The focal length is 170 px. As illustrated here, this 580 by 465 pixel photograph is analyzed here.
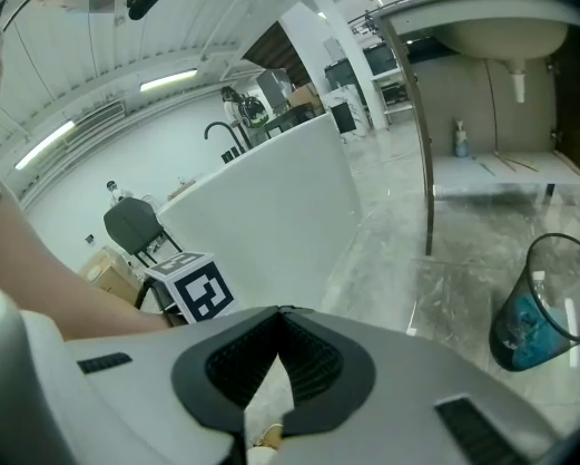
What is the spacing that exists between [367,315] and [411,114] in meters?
3.01

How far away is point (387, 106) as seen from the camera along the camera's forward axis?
2050 mm

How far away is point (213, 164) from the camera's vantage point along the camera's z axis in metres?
3.68

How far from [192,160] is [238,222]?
3.99m

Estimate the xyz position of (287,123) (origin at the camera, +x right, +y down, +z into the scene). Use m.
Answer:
(-0.019, -2.119, 2.912)

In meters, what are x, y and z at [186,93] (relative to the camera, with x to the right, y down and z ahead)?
(-2.327, -3.184, 2.732)

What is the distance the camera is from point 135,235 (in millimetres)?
1089

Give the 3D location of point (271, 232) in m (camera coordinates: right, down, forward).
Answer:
(-0.052, 0.000, 0.460)

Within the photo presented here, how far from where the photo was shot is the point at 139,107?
2.33 meters

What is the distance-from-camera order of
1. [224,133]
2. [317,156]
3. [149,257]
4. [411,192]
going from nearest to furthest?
[317,156], [411,192], [149,257], [224,133]

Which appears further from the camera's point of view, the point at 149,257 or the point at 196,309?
the point at 149,257

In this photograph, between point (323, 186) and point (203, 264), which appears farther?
point (323, 186)

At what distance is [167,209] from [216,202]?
0.347 ft

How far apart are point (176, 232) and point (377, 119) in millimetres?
2948

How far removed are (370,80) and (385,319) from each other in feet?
9.52

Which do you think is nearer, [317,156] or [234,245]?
[234,245]

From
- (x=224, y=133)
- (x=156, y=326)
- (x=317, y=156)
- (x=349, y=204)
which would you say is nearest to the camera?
(x=156, y=326)

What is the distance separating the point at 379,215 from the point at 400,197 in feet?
0.62

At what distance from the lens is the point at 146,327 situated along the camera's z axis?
0.12m

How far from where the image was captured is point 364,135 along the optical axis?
212.6 centimetres

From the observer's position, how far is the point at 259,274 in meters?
0.45

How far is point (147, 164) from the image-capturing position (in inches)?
106.91

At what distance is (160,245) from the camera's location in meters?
2.65
